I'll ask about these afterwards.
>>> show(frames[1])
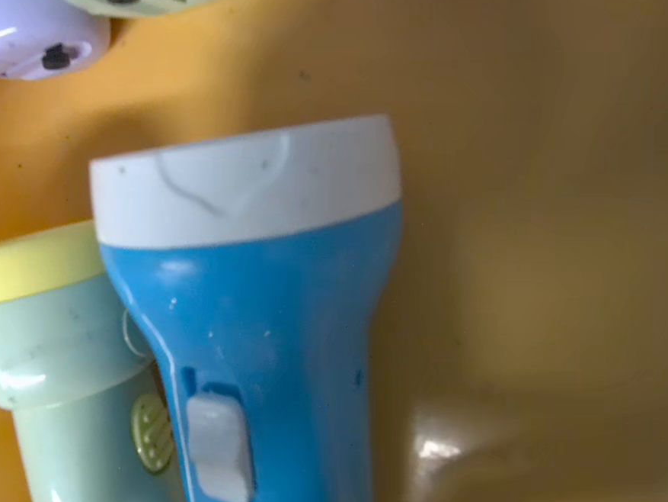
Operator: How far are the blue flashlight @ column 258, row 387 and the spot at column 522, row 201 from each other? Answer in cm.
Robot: ~5.3 centimeters
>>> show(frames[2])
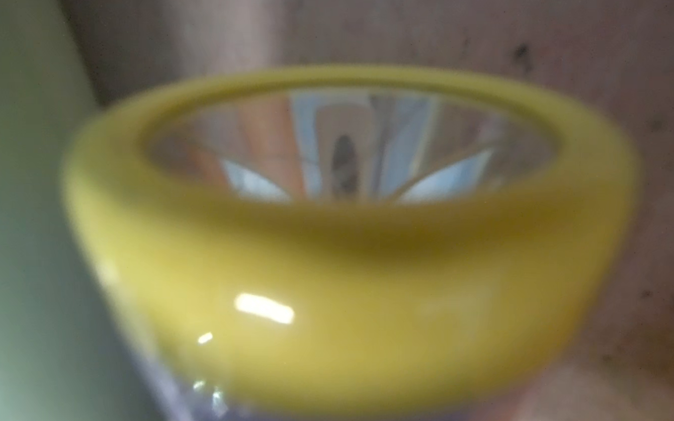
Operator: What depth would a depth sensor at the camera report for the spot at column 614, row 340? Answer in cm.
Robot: ~6.7 centimeters
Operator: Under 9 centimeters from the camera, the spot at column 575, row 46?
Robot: yep
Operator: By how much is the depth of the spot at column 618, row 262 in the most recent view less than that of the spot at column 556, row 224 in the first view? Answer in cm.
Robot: 3.6 centimeters
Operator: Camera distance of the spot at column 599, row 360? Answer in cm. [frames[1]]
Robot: ~9.8 centimeters
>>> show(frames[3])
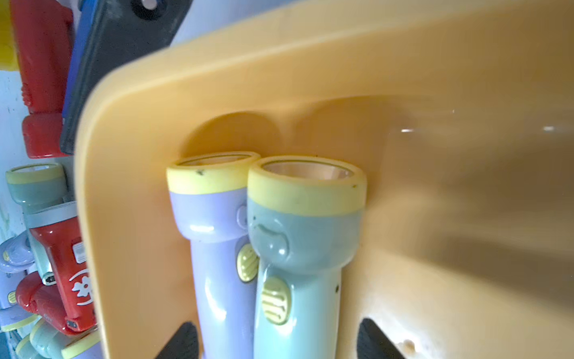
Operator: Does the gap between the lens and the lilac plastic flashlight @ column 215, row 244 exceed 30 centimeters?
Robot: nope
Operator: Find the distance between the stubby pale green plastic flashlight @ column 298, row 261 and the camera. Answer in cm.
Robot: ~9.5 centimeters
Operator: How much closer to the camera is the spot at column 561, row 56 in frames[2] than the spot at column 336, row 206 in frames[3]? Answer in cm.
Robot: 3.9 centimeters
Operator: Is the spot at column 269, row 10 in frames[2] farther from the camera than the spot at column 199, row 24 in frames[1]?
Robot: nope
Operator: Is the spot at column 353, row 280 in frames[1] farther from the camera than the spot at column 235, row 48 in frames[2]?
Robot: yep
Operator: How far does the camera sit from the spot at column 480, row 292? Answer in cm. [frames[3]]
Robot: ~10.4 centimeters
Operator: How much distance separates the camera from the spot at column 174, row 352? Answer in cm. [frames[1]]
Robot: ~7.6 centimeters
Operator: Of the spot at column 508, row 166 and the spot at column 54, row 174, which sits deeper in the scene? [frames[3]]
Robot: the spot at column 54, row 174
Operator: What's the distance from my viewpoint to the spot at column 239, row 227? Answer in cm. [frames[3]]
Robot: ~11.9 centimeters
